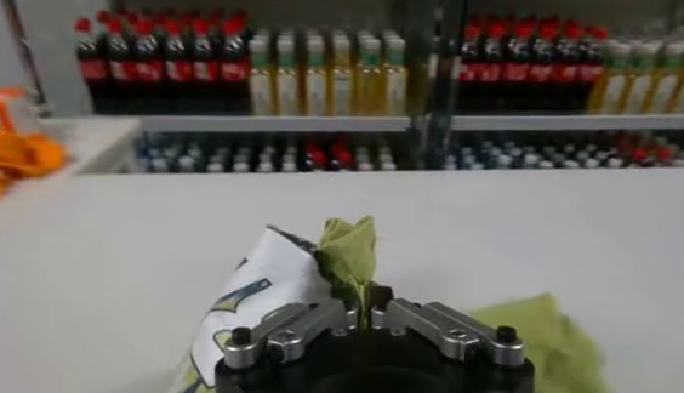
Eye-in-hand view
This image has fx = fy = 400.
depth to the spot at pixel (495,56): 1.062 meters
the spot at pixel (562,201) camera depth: 0.548 meters
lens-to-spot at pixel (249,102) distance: 1.070 meters
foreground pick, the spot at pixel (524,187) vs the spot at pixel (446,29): the spot at pixel (524,187)
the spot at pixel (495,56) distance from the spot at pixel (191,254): 0.959 meters
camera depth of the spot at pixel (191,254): 0.422 meters
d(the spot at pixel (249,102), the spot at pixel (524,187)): 0.748 meters
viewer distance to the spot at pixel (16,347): 0.309 meters
